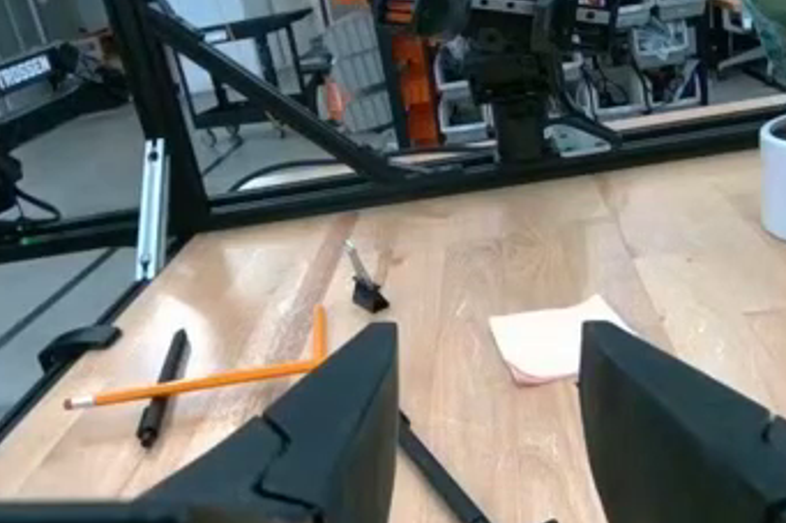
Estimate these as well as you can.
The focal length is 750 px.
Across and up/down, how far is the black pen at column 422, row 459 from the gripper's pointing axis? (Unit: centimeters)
left by 1 cm, down by 18 cm
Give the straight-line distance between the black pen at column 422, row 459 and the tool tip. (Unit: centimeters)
around 27 cm
